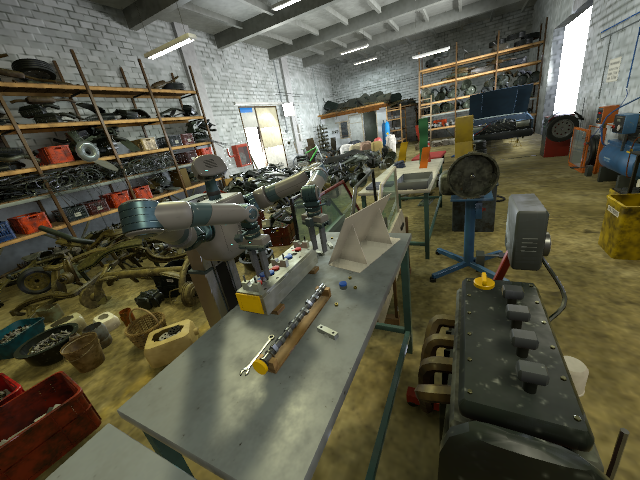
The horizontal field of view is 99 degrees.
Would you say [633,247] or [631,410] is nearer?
[631,410]

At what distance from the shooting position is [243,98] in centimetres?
1040.2

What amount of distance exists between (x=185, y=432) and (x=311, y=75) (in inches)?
669.60

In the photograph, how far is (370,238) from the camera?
1.583 m

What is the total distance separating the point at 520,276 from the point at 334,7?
9975 mm

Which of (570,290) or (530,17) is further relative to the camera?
(530,17)

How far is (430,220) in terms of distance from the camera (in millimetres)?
4125

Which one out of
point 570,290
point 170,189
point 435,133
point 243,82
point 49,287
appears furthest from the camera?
point 435,133

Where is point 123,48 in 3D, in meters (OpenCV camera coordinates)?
(-4.842, -4.719, 6.746)

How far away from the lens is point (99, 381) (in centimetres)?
214.4

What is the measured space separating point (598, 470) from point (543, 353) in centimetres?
20.9

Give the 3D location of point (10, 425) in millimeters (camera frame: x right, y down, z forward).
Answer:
(-1918, 1150, 1697)

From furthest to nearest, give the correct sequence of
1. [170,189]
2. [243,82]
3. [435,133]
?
[435,133] → [243,82] → [170,189]

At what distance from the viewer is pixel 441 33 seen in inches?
539.85

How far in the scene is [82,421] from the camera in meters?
1.691

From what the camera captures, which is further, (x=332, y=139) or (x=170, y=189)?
(x=332, y=139)

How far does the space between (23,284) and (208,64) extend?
26.903 ft

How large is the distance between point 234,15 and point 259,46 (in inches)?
128.28

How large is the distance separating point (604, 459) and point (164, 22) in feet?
36.218

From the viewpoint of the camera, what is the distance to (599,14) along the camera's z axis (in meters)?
5.874

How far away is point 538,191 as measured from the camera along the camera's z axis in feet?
14.842

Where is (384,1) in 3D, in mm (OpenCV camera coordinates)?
(2096, -7752, 8898)

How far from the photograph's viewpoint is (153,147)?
6668 millimetres
